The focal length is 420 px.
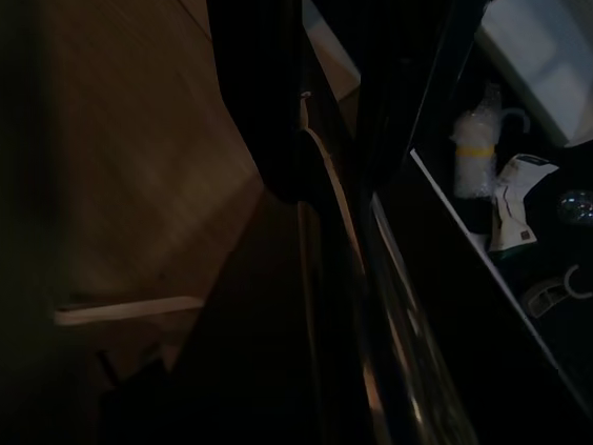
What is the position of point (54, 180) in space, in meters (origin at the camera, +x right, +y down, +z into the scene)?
(-0.497, -0.087, 0.873)

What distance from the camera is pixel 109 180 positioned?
86.4 centimetres

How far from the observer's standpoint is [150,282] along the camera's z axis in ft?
3.067

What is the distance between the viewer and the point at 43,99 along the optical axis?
0.837m

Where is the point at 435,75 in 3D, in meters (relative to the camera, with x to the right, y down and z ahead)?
(0.022, -0.024, 0.070)

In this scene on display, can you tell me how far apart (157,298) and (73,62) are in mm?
501

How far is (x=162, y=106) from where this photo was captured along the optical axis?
0.817 meters

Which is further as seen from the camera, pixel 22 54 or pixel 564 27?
pixel 22 54

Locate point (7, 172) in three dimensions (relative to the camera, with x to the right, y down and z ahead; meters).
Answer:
(-0.595, -0.104, 0.875)

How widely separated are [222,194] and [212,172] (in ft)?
0.153

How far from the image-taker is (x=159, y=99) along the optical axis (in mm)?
815

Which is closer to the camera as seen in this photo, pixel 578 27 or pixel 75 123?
pixel 578 27

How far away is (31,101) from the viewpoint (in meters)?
0.840

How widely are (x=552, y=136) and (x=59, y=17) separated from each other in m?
0.892

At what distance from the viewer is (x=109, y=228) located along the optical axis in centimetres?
89.7

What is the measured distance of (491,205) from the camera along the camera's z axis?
30.75 inches

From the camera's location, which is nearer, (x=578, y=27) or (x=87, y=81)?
(x=578, y=27)

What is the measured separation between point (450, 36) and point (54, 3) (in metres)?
0.941

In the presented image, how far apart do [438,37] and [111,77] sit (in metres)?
0.871

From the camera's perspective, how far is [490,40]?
0.657m

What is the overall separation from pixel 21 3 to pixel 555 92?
0.937m
